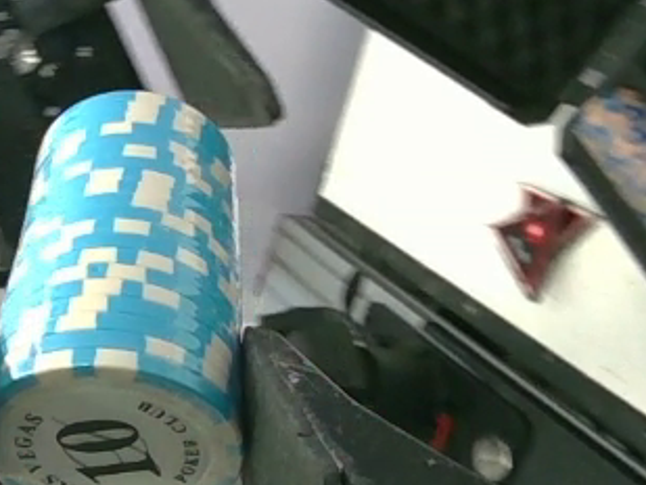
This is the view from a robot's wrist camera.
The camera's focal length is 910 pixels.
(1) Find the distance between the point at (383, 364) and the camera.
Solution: about 68.3cm
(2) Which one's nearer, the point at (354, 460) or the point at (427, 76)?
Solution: the point at (354, 460)
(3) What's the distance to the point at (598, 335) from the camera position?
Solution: about 60.4cm
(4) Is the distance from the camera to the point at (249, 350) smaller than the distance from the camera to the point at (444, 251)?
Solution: yes
